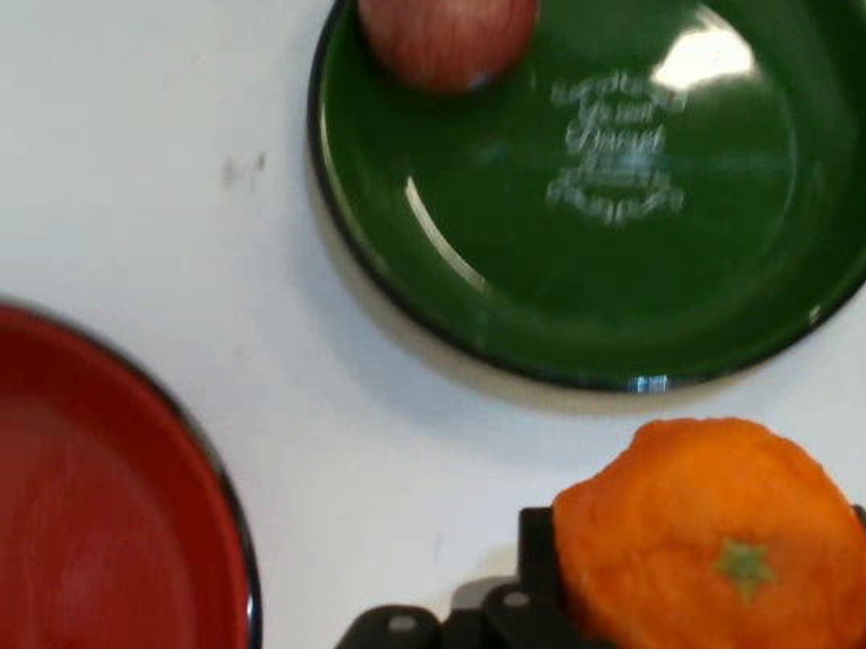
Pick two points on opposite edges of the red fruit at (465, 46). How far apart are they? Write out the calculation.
Real size ≈ 5.9 cm
Edges: (370, 46), (527, 46)
Size in pixels = 527 - 370 = 157 px
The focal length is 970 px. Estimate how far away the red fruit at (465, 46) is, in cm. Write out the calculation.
Depth = focal length · real size / size in pixels = 970 · 5.9 / 157 = 36.5 cm
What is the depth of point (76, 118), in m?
0.389
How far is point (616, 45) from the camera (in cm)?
40.3
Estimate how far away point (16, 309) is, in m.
0.331
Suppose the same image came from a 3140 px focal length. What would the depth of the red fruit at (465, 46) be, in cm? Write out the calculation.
Depth = focal length · real size / size in pixels = 3140 · 5.9 / 157 = 118.0 cm
